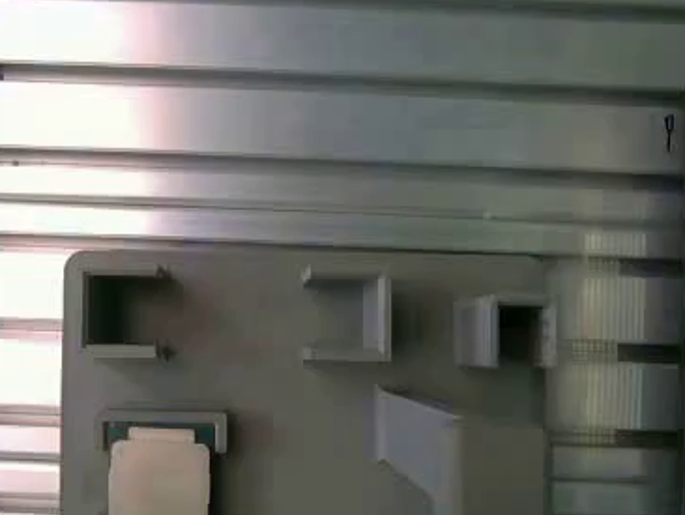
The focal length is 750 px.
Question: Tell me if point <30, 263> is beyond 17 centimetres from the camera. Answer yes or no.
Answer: yes

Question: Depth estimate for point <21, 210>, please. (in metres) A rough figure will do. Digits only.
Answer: 0.33

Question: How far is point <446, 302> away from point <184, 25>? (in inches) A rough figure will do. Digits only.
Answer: 7

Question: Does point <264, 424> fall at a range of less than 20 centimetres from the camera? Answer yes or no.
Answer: no

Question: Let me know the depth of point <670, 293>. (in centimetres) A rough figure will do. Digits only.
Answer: 37

